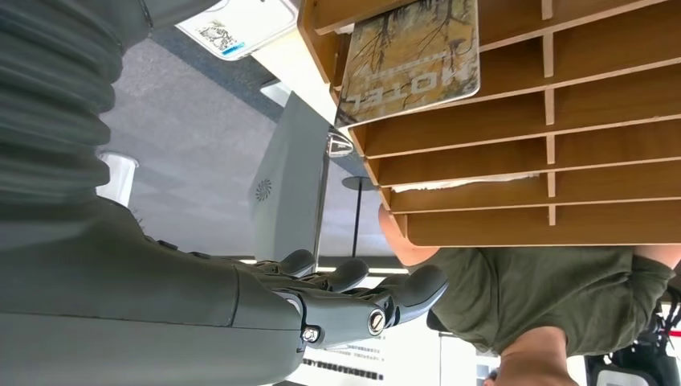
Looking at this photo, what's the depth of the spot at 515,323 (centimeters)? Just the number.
61.6
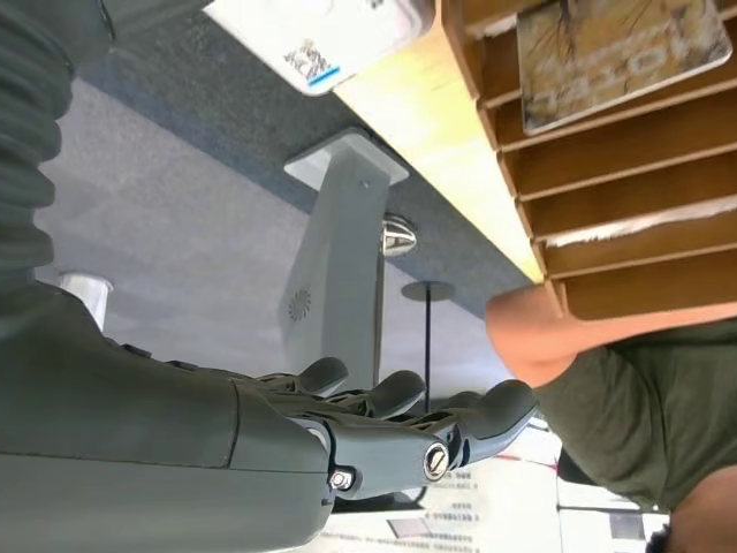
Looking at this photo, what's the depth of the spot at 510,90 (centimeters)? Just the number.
18.1
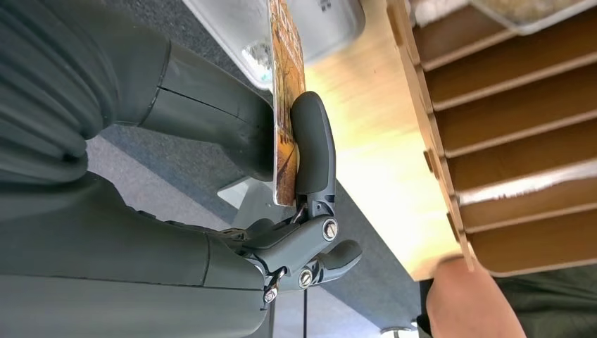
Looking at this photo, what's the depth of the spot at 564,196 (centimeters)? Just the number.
15.3
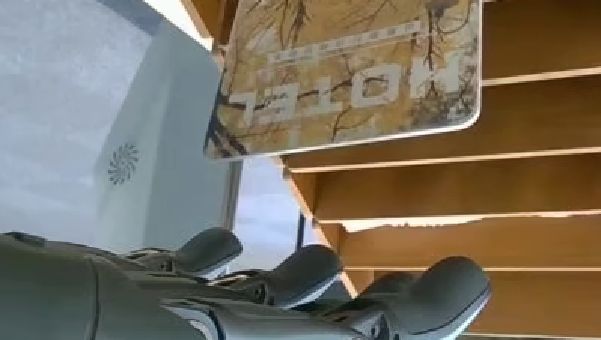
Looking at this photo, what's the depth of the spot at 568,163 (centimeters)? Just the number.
17.3
